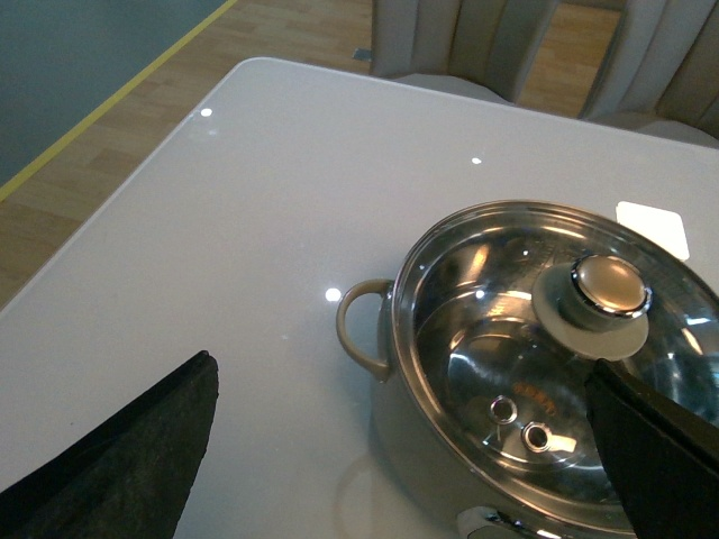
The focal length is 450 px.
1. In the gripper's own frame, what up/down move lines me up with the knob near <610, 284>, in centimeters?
6.1 cm down.
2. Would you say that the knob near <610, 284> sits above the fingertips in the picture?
Yes.
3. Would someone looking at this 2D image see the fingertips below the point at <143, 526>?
No.
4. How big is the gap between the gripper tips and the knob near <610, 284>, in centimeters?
Roughly 20.1 cm.
